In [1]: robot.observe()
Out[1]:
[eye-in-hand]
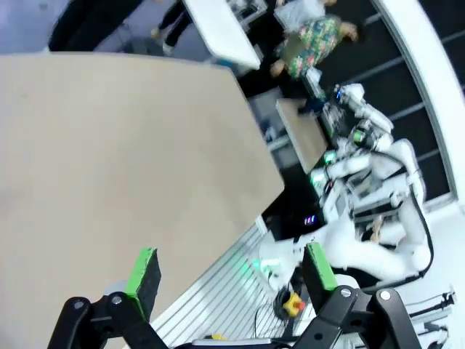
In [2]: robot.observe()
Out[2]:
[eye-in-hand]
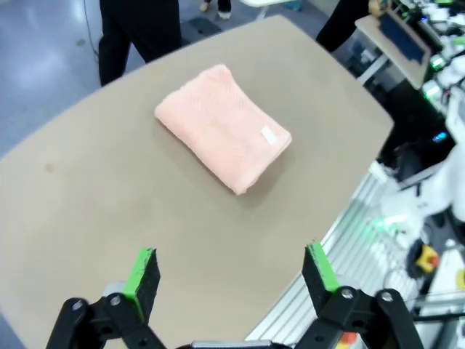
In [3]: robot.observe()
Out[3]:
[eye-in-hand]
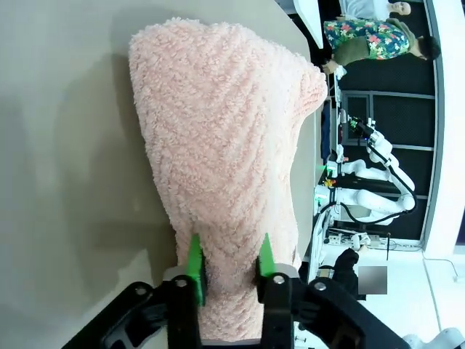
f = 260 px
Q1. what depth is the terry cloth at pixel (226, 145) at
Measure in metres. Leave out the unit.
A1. 0.12

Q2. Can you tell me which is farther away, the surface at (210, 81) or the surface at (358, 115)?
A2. surface at (358, 115)

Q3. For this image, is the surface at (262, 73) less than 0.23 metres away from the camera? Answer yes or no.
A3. Yes

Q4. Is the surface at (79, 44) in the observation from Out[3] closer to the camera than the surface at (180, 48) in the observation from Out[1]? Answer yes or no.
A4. Yes

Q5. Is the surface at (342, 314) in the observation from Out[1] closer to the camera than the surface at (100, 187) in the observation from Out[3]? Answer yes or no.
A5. Yes

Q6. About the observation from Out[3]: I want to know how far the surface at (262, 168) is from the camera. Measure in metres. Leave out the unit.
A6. 0.12

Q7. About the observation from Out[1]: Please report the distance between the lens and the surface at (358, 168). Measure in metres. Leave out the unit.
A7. 1.94

